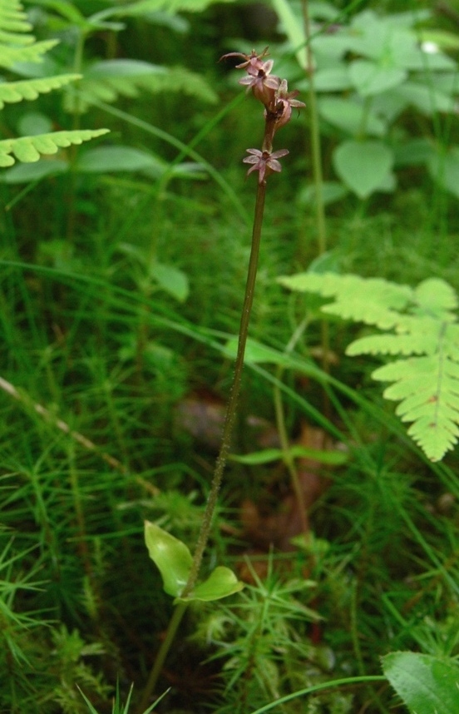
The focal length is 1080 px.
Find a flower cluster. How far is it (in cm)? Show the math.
Position in the image: (272, 109)
Edge pixels: (264, 49), (272, 171)
Apparent span = sqrt((272 - 264)^2 + (171 - 49)^2) = 122 px
Real span: about 1.8 cm
Depth = focal length * real span / apparent span = 1080 * 1.8 / 122 = 15.9 cm
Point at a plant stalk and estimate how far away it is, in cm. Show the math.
Position in the image: (221, 453)
Edge pixels: (138, 711), (263, 183)
Apparent span = sqrt((263 - 138)^2 + (711 - 183)^2) = 543 px
Real span: about 9.0 cm
Depth = focal length * real span / apparent span = 1080 * 9.0 / 543 = 17.9 cm
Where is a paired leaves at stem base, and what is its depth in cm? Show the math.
Position in the image: (181, 568)
Edge pixels: (145, 538), (226, 597)
Apparent span = sqrt((226 - 145)^2 + (597 - 538)^2) = 100 px
Real span: about 1.8 cm
Depth = focal length * real span / apparent span = 1080 * 1.8 / 100 = 19.4 cm
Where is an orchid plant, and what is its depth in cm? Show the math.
Position in the image: (155, 537)
Edge pixels: (145, 706), (264, 52)
Apparent span = sqrt((264 - 145)^2 + (706 - 52)^2) = 665 px
Real span: about 11.1 cm
Depth = focal length * real span / apparent span = 1080 * 11.1 / 665 = 18.0 cm
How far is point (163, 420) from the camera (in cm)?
25.9
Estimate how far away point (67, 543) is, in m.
0.22
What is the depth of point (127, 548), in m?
0.22
